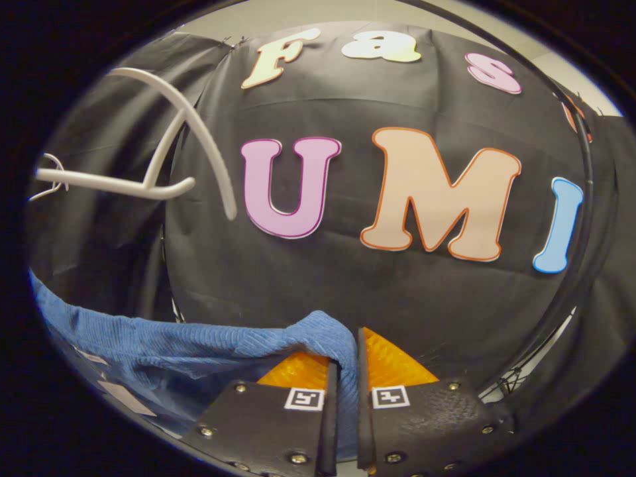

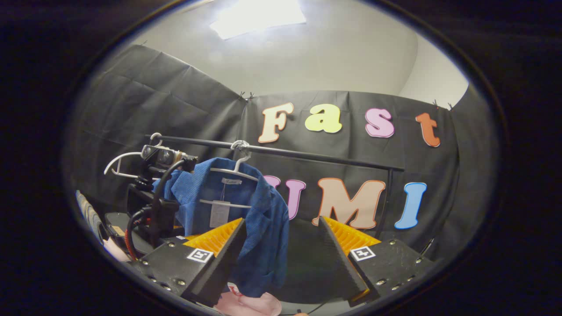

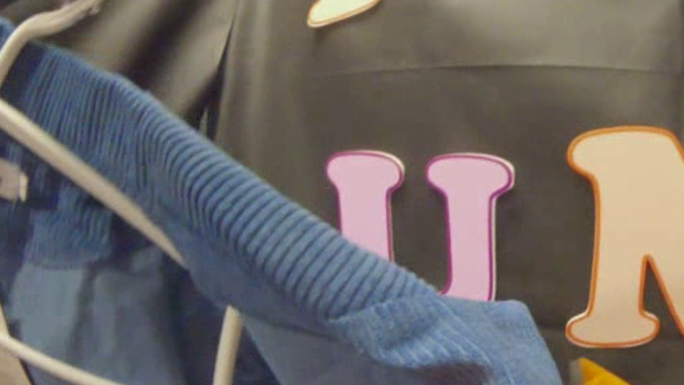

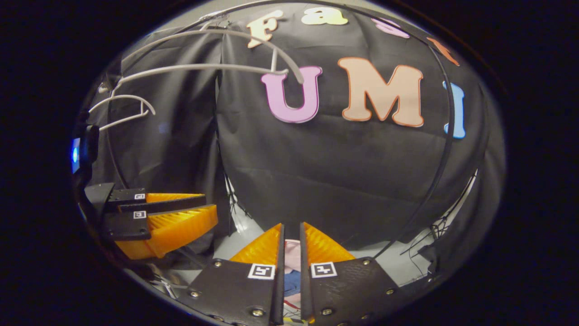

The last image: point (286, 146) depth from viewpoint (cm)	63.3
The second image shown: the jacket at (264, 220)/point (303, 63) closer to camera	jacket at (264, 220)
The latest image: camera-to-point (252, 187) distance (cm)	80.3
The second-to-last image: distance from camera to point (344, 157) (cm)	63.9
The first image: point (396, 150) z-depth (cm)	37.9
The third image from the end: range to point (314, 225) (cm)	64.7
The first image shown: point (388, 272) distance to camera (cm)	43.4
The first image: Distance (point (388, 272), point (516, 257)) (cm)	32.8
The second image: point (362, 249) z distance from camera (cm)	6.2
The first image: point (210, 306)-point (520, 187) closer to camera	point (520, 187)
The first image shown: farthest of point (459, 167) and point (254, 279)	point (254, 279)
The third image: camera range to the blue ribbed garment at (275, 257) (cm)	12.1
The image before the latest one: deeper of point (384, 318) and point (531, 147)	point (531, 147)
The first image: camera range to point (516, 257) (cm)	32.8
